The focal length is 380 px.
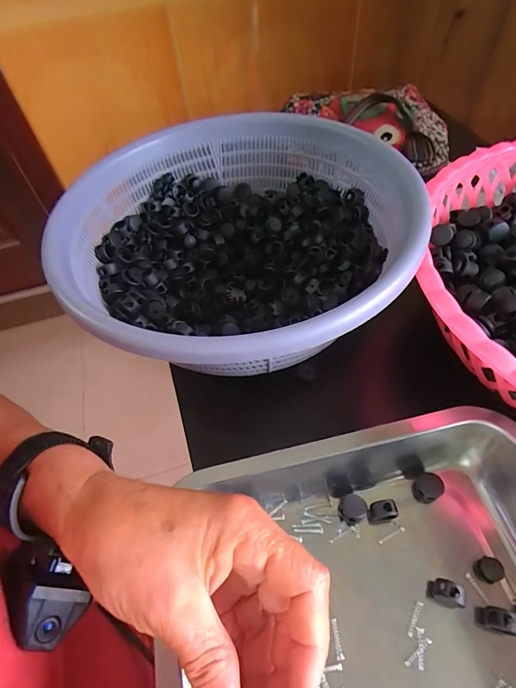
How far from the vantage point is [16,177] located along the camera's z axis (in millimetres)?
1071

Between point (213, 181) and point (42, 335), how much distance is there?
1121mm

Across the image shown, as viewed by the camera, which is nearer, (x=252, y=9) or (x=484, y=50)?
(x=484, y=50)

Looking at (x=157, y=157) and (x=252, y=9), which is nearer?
(x=157, y=157)

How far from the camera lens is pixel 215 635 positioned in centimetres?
15.8

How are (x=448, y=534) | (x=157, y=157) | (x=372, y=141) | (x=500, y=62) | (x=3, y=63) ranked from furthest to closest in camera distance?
(x=3, y=63), (x=500, y=62), (x=157, y=157), (x=372, y=141), (x=448, y=534)

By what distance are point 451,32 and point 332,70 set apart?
523 millimetres

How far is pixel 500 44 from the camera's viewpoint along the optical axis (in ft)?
2.090

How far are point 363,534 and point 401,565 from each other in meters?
0.028

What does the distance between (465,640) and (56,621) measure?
22.5 centimetres

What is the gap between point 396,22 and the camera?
3.156 ft

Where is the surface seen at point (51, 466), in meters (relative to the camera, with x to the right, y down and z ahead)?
(-0.107, 0.063, 0.197)

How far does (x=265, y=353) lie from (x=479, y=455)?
17.0cm

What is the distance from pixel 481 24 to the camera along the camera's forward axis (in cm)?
64.3

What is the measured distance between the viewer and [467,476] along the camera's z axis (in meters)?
0.271

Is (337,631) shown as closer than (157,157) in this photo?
Yes

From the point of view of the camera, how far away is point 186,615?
0.154 meters

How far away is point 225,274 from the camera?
386 mm

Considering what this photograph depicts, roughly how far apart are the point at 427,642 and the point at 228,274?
32.0 centimetres

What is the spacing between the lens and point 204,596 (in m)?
0.160

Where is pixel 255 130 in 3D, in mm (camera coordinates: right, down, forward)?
(-3, -216, 385)

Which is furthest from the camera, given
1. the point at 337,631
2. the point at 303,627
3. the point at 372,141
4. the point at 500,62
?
the point at 500,62

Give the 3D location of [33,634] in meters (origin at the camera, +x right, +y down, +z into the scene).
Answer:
(-0.108, 0.140, 0.184)
